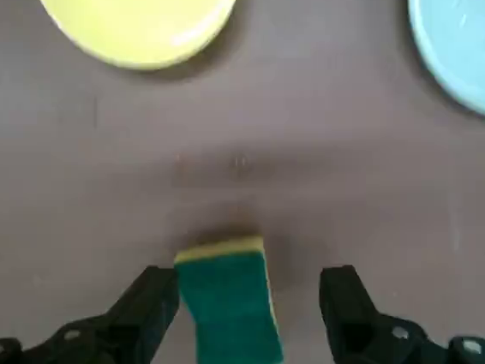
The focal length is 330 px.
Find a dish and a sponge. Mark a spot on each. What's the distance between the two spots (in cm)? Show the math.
Dish: at (137, 7), depth ≈ 22.5 cm
Sponge: at (229, 298), depth ≈ 25.0 cm
Gap in the image plane ≈ 21.7 cm
Depth gap = 25.0 - 22.5 = 2.5 cm
Distance = √(gap in the image plane² + depth gap²) = √(21.7² + 2.5²) = 21.8 cm
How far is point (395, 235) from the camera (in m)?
0.276
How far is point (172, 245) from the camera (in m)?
0.270
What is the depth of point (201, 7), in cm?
22.5
